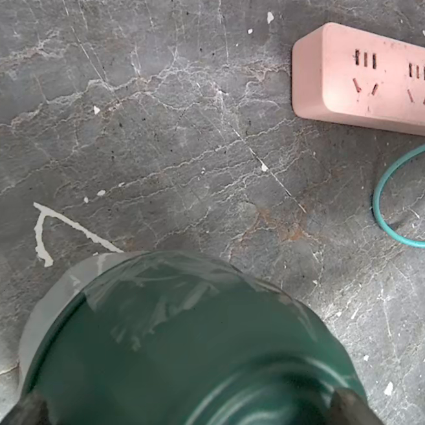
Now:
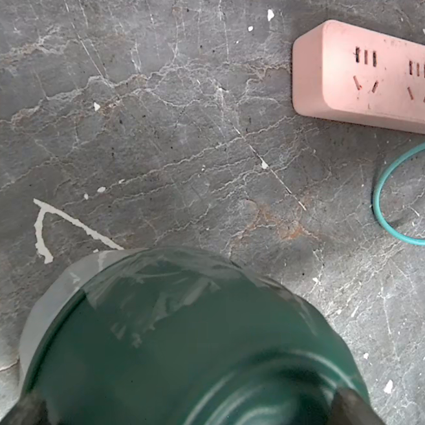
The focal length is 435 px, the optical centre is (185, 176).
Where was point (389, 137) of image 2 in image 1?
[389, 139]
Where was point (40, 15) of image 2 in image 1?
[40, 19]
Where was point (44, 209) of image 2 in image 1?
[44, 213]
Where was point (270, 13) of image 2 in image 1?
[269, 16]
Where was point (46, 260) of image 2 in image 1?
[47, 263]
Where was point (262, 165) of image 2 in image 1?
[262, 167]
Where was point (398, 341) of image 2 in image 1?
[398, 343]
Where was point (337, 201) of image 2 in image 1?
[337, 203]
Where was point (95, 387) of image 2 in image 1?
[94, 394]
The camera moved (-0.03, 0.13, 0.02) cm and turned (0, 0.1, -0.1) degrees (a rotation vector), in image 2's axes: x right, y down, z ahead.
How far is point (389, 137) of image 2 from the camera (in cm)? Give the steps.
In image 1: (389, 139)
Lens distortion: small
Without the rotation = (389, 139) rotated by (0, -0.1, 0.1) degrees = (388, 139)
Shift in y = 139 − 137 = 2 px, too small to triangulate
Estimated depth ≈ 27.6 cm
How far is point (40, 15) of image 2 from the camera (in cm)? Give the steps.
In image 1: (40, 19)
Lens distortion: small, but non-square pixels can throw off triangulation
Estimated depth ≈ 18.4 cm
